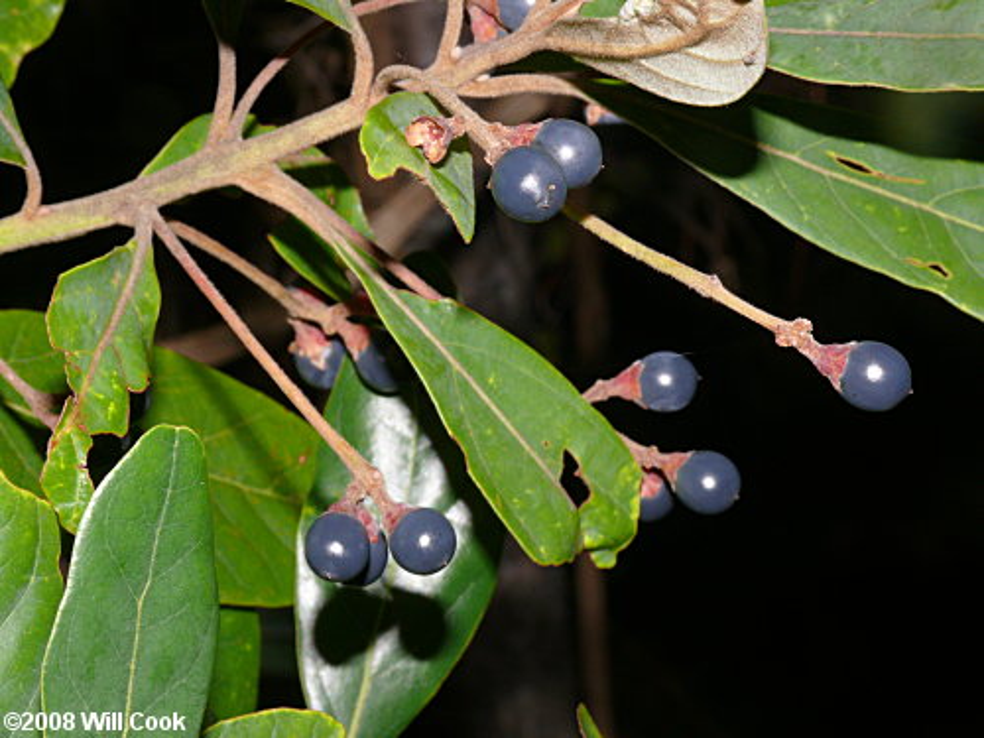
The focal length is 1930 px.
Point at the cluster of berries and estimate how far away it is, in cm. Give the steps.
Location: (372, 548)
Opposite edges: (306, 550), (455, 540)
Apparent size = √((455 − 306)² + (550 − 540)²) = 149 px
True size ≈ 2.1 cm
Distance = focal length × true size ÷ apparent size = 1930 × 2.1 ÷ 149 = 27.2 cm
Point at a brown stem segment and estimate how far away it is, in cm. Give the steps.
Location: (272, 369)
Opposite edges: (154, 217), (384, 498)
Apparent size = √((384 − 154)² + (498 − 217)²) = 363 px
True size ≈ 5.0 cm
Distance = focal length × true size ÷ apparent size = 1930 × 5.0 ÷ 363 = 26.6 cm
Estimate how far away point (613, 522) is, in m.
0.276
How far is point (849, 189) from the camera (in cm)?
28.5
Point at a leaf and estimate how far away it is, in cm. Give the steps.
Location: (516, 426)
Opposite edges: (343, 241), (622, 548)
Apparent size = √((622 − 343)² + (548 − 241)²) = 415 px
True size ≈ 5.8 cm
Distance = focal length × true size ÷ apparent size = 1930 × 5.8 ÷ 415 = 27.0 cm
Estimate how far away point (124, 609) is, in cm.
23.8
